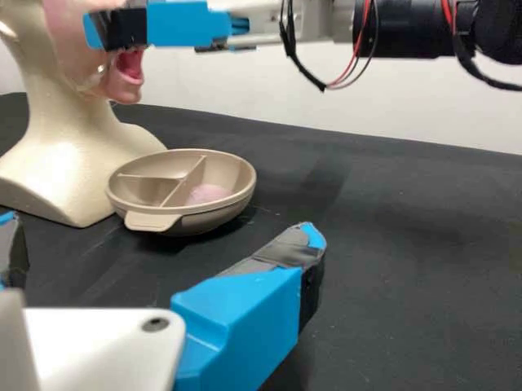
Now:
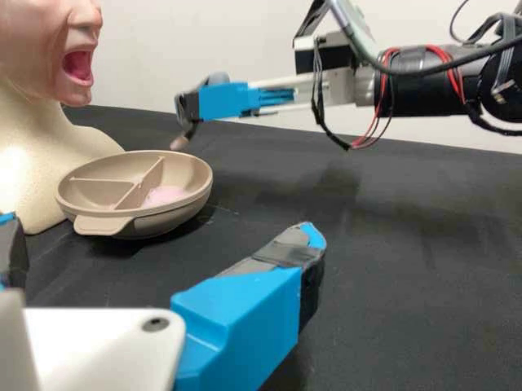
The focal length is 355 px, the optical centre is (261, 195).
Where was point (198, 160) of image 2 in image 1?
[241, 160]
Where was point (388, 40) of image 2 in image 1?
hidden
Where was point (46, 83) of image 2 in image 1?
[101, 81]
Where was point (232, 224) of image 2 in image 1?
[274, 225]
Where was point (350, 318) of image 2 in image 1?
[401, 328]
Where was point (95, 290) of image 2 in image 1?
[144, 285]
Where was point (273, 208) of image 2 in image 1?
[315, 210]
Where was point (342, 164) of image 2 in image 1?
[386, 167]
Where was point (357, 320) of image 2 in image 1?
[409, 331]
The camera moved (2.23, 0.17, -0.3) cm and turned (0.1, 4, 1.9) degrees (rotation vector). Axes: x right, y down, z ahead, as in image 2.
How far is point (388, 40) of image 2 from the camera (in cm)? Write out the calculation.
Same point in image 1: hidden, so can't triangulate
Estimated depth ~ 59.2 cm
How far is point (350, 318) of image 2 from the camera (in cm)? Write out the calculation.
Same point in image 1: (401, 328)
Lens distortion: small
Without the rotation = (401, 328) rotated by (-0.1, -4, -1.9) degrees = (377, 321)
Parallax in x = 377 - 350 = 27 px
Pixels from centre = 377 - 261 = 116 px
Depth = (focal length * move right - pixels from centre * move ahead) / parallax = (355 * 2.23 - 116 * (-0.3)) / 27 = (791.65 - (-34.8)) / 27 = 826.45 / 27 = 30.6 cm
